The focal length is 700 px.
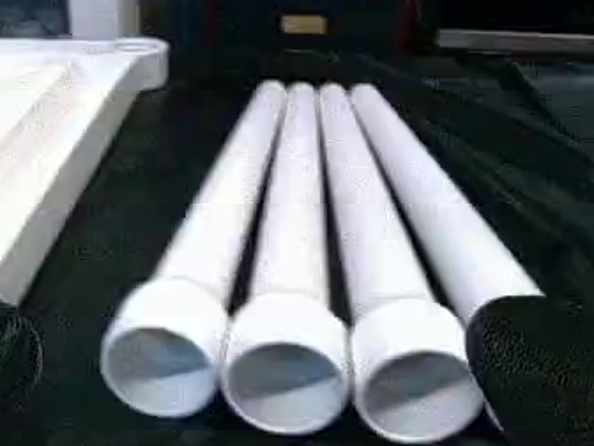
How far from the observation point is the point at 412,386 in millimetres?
332

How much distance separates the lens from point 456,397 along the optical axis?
33.2 cm

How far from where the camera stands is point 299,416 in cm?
33.0

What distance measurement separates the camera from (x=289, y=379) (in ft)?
1.087

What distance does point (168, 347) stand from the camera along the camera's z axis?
33.4 centimetres

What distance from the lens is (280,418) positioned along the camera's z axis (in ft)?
1.079
